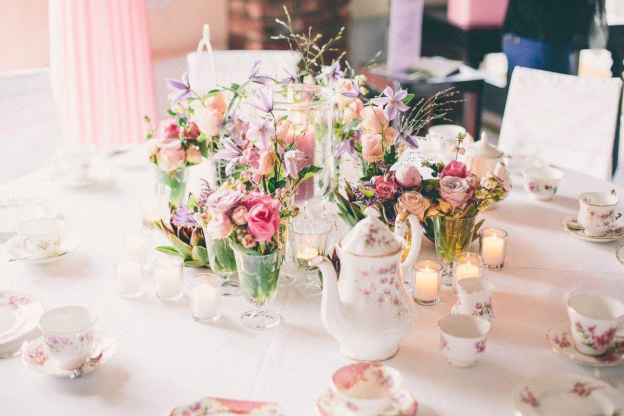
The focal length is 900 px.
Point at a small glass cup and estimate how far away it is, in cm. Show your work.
Location: (308, 250)
Endpoints: (306, 296), (309, 218)
Size in pixels = √((309 - 306)² + (296 - 218)²) = 78 px
Physical size ≈ 13.1 cm
Depth = focal length · physical size / size in pixels = 900 · 13.1 / 78 = 151.2 cm
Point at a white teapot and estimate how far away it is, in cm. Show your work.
Location: (369, 288)
Endpoints: (359, 360), (378, 210)
Size in pixels = √((378 - 359)² + (360 - 210)²) = 151 px
Physical size ≈ 22.0 cm
Depth = focal length · physical size / size in pixels = 900 · 22.0 / 151 = 131.1 cm
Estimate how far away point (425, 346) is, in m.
1.392
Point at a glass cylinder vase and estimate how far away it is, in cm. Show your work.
Location: (452, 240)
Endpoints: (442, 284), (456, 218)
Size in pixels = √((456 - 442)² + (284 - 218)²) = 67 px
Physical size ≈ 11.8 cm
Depth = focal length · physical size / size in pixels = 900 · 11.8 / 67 = 158.5 cm
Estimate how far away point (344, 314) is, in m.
1.312
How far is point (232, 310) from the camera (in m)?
1.482
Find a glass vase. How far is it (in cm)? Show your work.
Location: (308, 133)
Endpoints: (298, 83), (319, 199)
Size in pixels = √((319 - 298)² + (199 - 83)²) = 118 px
Physical size ≈ 22.5 cm
Depth = focal length · physical size / size in pixels = 900 · 22.5 / 118 = 171.6 cm
